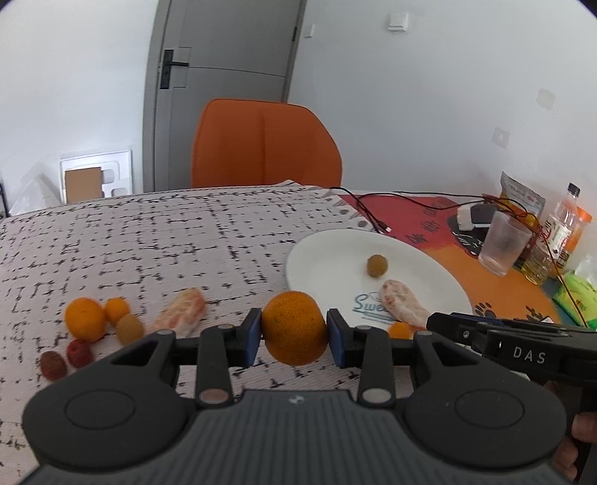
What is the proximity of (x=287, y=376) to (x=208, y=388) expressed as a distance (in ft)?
0.51

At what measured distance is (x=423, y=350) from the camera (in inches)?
3.14

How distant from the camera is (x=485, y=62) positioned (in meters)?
0.56

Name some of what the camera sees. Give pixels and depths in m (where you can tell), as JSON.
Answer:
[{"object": "orange", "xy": [295, 328], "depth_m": 0.126}, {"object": "glass", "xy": [504, 243]}, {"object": "plate", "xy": [328, 261], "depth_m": 0.317}, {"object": "worktop", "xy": [149, 239], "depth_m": 0.315}, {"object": "brownish round fruit", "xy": [377, 266], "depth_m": 0.318}, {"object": "peeled segment", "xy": [401, 301], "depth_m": 0.263}]

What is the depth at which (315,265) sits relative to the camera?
11.84 inches

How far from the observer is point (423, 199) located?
704 mm

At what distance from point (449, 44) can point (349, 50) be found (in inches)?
21.79

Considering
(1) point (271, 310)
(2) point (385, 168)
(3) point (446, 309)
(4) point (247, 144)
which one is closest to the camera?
(1) point (271, 310)

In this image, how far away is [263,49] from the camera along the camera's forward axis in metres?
1.35

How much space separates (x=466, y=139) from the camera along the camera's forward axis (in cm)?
70.6

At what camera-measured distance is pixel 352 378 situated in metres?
0.21

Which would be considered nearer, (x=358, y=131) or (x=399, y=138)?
(x=399, y=138)

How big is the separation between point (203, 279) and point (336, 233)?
0.539 ft

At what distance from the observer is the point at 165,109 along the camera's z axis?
1.29 meters

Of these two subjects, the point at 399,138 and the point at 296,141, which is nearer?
the point at 296,141

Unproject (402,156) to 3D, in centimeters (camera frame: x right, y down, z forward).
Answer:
(40.0, -35.1, 95.6)

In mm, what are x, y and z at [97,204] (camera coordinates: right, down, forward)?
(-329, -74, 369)

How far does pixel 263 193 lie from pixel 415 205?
1.247 ft
